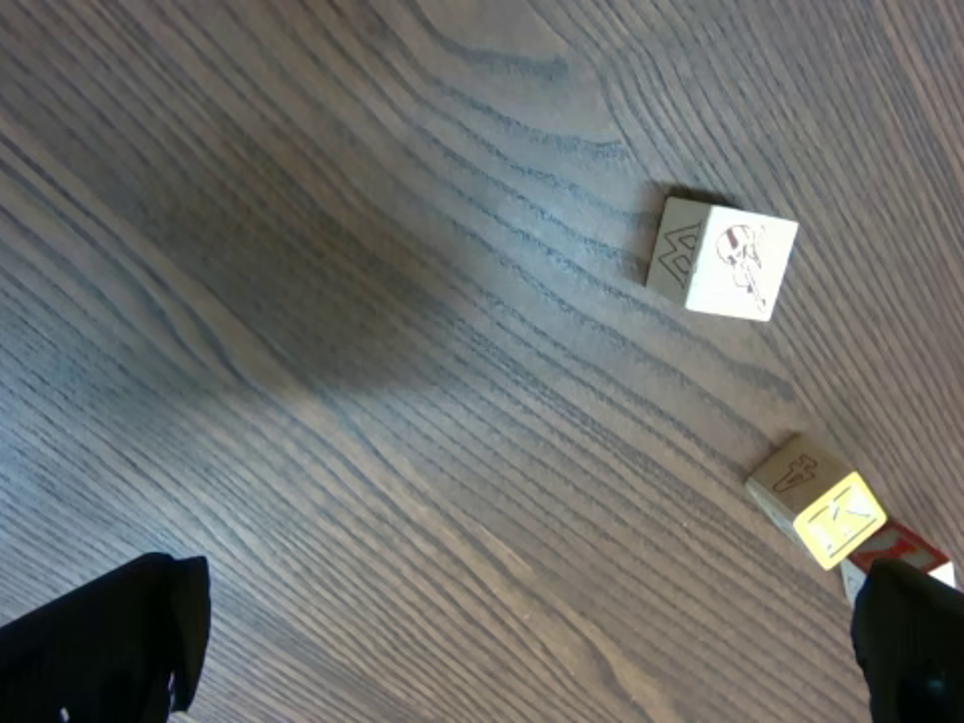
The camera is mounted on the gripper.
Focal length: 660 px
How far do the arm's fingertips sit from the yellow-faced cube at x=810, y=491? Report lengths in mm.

It's 172 mm.

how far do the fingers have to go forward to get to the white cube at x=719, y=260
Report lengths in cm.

11.0 cm forward.

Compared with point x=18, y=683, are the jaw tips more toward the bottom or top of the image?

The jaw tips are closer to the top edge than point x=18, y=683.

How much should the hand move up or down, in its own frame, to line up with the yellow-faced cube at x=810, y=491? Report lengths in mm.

Go 69 mm down.

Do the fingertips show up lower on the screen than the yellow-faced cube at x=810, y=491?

Yes.

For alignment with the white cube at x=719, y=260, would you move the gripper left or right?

Pretty sure it's right.

